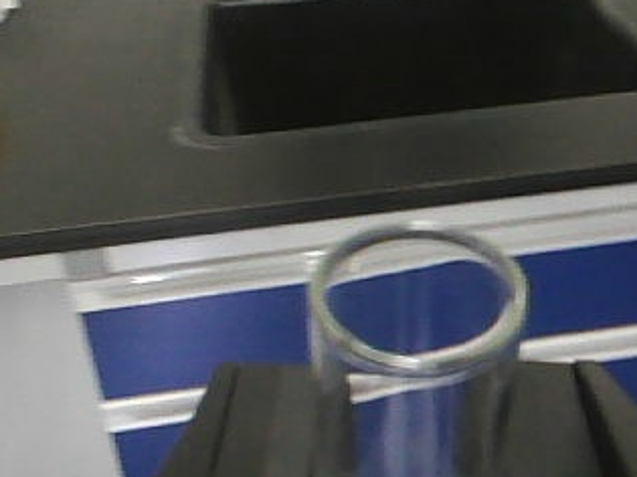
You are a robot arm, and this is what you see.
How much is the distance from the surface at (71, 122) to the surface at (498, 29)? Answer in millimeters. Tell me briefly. That's roughly 618 mm.
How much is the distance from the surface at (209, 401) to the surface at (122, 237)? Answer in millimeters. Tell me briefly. That's roughly 778 mm.
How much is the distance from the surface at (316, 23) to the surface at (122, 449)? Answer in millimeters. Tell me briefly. That's roughly 619 mm.
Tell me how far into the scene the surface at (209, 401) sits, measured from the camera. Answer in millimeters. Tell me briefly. 112 mm from the camera.
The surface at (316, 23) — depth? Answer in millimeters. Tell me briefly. Roughly 1336 mm from the viewpoint.
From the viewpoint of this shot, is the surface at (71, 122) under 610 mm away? No
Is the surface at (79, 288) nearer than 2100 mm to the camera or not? Yes
